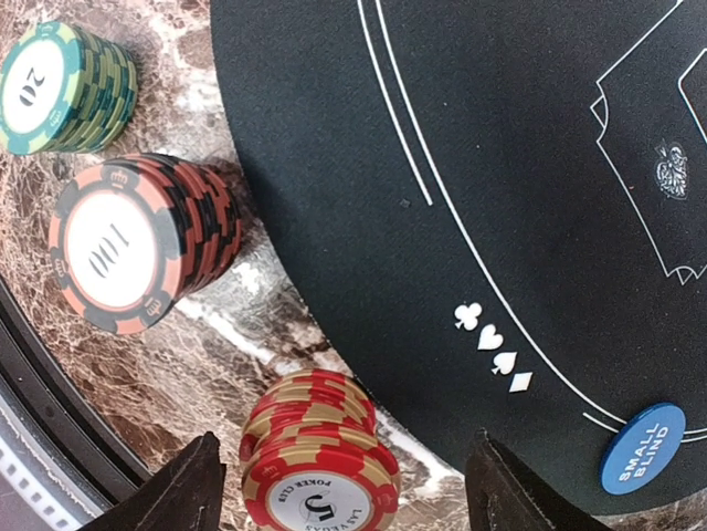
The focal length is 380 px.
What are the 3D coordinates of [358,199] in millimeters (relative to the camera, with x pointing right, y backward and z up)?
(4, -104, 18)

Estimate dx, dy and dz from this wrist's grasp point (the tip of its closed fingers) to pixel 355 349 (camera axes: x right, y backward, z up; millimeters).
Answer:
(3, -20, 27)

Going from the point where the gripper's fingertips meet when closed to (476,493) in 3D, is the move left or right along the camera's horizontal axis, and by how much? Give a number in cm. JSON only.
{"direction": "right", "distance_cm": 3.5}

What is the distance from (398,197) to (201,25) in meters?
0.082

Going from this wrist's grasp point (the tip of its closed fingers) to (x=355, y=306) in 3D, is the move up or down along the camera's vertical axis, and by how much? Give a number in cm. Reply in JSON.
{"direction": "up", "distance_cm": 4.0}

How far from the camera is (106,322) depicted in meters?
0.078

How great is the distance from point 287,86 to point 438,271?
0.068 metres

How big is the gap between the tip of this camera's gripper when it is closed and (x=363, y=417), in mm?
17

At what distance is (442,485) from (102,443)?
144mm

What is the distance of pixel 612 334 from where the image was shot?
10.9cm

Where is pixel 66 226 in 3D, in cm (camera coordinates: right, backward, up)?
(-6.6, -7.3, 0.9)

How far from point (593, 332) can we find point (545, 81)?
8.4cm

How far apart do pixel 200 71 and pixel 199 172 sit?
0.039 m

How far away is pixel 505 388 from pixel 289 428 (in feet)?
0.237

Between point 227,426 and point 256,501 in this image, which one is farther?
point 227,426

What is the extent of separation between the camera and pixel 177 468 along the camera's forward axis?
73mm

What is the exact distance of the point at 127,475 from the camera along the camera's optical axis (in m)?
0.134

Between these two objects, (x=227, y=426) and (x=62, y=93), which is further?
(x=227, y=426)

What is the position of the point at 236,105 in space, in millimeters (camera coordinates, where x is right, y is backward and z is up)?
(-31, -100, 46)

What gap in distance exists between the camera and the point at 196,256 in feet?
0.264

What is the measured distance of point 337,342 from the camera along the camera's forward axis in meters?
0.113

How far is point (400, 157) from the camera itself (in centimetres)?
10.1

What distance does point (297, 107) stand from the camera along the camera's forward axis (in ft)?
0.327

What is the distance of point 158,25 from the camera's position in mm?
97

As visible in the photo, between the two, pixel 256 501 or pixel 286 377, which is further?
pixel 286 377
